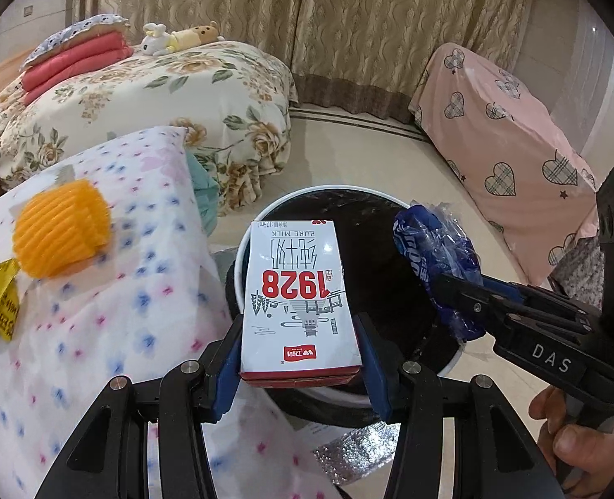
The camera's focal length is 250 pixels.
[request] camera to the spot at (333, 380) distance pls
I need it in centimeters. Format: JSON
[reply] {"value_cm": 9.5}
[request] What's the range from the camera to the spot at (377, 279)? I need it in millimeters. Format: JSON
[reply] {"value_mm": 299}
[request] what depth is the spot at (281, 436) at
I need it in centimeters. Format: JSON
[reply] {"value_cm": 10.7}
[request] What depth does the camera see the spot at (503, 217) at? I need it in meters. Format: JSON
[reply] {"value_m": 1.025}
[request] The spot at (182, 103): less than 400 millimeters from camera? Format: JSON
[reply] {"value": false}
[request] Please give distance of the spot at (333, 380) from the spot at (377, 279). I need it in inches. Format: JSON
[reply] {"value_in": 8.5}
